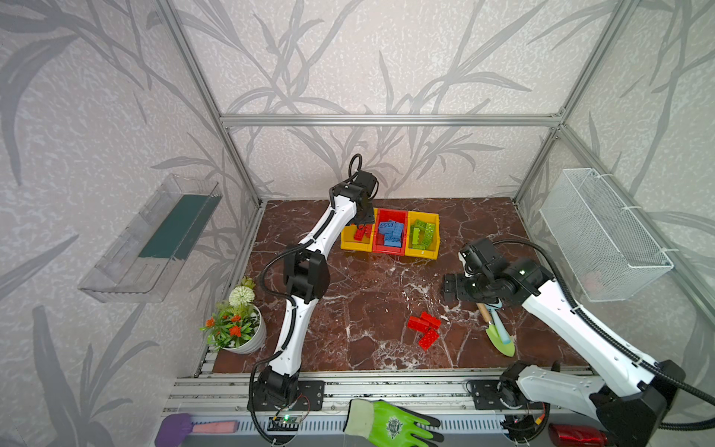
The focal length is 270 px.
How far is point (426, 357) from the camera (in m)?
0.82
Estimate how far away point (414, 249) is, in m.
1.03
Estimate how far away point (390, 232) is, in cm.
107.9
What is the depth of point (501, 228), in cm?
113.1
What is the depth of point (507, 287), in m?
0.50
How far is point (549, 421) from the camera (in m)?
0.70
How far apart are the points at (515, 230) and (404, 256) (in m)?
0.49
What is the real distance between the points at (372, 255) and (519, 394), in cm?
60.3
